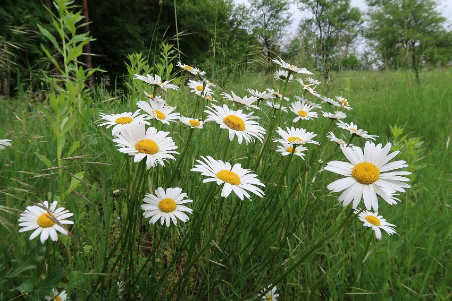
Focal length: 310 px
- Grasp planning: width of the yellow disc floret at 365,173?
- 16mm
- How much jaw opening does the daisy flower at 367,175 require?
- 48mm
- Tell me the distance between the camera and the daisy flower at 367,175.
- 180mm
